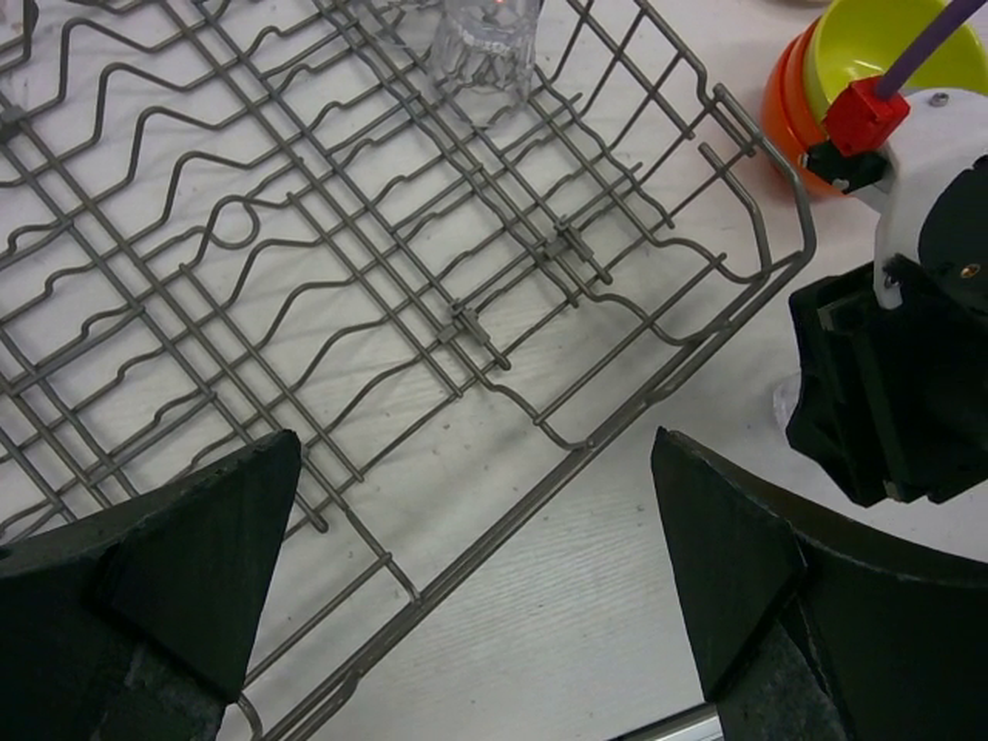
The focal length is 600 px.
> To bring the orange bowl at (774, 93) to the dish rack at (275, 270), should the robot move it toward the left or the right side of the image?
left
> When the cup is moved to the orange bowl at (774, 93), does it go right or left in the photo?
right
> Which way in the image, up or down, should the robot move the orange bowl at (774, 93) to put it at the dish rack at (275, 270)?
down
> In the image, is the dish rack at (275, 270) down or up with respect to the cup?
down
